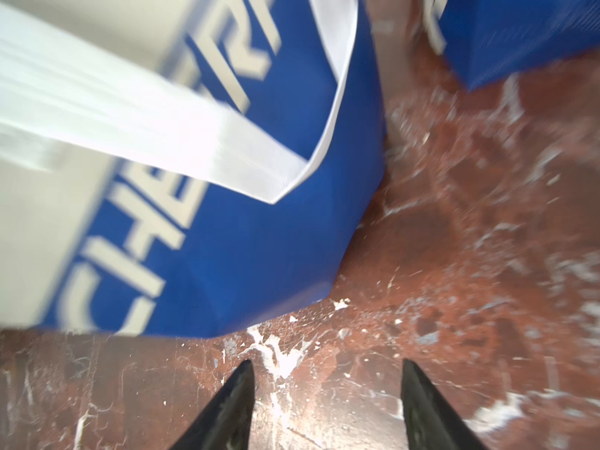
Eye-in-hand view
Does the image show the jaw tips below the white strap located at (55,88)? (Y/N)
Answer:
Y
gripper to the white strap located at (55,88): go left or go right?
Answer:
Left
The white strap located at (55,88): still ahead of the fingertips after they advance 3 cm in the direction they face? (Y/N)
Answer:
N
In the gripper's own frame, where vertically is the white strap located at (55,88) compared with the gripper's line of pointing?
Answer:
Up: 8.9 cm
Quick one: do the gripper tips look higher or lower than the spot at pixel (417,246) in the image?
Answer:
Lower
